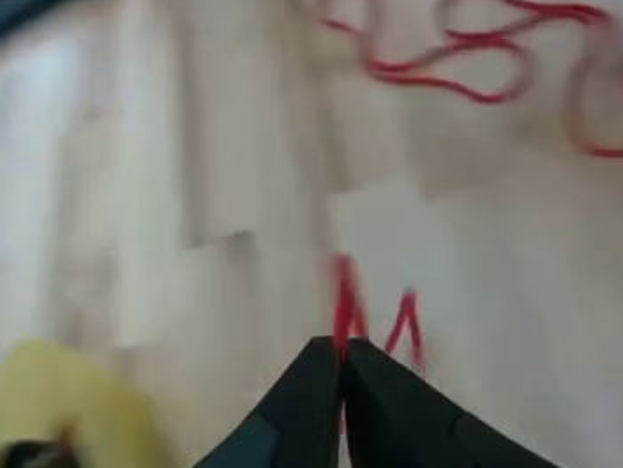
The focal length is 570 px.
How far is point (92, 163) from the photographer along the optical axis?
1.228 feet

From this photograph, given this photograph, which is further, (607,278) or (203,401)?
(203,401)

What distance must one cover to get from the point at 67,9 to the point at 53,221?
20.7 centimetres

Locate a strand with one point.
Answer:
(341,301)

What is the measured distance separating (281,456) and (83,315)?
0.29 meters

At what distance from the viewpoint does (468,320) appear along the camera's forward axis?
0.765 feet

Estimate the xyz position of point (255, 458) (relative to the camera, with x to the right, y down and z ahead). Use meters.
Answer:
(-0.006, 0.024, 0.061)

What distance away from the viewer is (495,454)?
0.207 ft

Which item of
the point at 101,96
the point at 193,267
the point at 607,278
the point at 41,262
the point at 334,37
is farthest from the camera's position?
the point at 101,96

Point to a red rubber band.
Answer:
(399, 322)

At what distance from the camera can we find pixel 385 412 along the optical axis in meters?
0.07

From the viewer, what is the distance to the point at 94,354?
30.6cm

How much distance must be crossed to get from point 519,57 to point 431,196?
0.263ft

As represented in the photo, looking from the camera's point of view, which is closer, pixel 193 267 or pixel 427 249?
pixel 427 249

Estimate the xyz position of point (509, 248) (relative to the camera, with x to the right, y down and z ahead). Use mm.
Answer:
(81, 6, 239)

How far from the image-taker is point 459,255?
24.6 cm

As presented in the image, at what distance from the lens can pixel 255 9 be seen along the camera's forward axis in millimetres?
371

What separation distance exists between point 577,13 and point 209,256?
0.699 feet

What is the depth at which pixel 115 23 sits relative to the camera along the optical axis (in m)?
0.43
